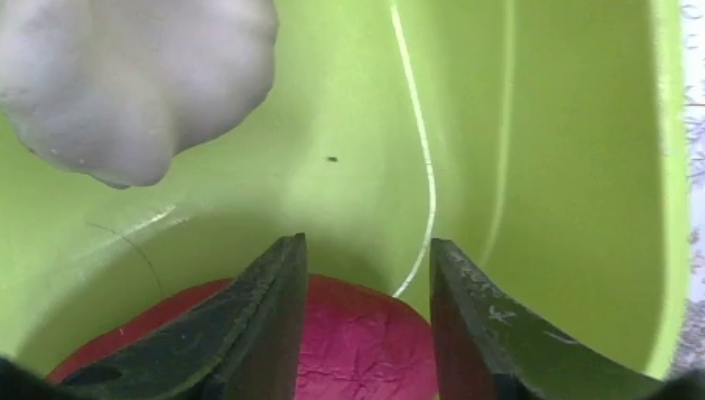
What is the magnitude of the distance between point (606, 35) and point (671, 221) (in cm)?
4.7

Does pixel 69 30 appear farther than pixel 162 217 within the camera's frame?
No

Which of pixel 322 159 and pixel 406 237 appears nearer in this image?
pixel 322 159

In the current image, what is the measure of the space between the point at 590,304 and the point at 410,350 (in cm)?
5.2

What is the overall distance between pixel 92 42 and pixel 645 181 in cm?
12.6

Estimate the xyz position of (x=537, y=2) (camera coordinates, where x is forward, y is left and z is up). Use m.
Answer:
(0.162, -0.046, 0.049)

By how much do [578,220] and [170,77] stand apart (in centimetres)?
11.3

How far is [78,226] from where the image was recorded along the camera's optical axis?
0.18m

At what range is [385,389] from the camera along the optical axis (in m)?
0.18

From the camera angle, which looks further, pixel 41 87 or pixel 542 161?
pixel 542 161

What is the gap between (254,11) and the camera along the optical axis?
15.7cm

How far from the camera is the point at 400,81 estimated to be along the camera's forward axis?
0.20 m

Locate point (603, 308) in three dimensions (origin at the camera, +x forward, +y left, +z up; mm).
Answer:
(182, -69, -30)

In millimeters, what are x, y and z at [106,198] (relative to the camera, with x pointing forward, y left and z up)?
(182, 66, 1)

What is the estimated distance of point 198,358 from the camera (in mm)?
81

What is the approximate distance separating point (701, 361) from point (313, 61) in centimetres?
24.5

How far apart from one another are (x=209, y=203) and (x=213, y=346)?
0.11 m

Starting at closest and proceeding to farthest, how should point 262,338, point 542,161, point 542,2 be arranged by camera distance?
point 262,338 → point 542,2 → point 542,161

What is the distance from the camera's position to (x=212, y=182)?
192mm

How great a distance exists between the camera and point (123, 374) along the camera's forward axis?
0.247 ft

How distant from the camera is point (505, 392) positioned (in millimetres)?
68

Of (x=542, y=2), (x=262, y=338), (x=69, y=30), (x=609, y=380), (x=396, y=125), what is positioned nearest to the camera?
(x=609, y=380)

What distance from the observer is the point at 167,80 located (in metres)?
0.15
